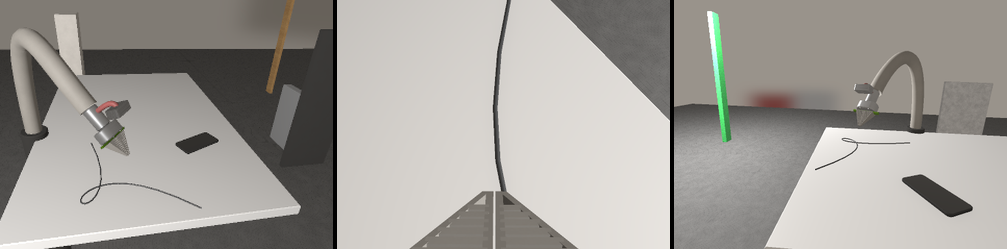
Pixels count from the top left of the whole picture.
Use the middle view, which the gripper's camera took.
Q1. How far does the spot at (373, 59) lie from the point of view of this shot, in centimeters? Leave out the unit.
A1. 25.1

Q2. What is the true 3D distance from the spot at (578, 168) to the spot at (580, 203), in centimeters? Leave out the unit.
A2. 2.6

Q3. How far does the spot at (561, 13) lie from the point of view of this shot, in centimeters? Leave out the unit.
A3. 27.2

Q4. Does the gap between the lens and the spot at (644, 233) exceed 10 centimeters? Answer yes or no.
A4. Yes

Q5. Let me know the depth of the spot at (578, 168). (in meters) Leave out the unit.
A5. 0.212

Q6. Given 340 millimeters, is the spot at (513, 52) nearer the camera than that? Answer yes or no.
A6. Yes

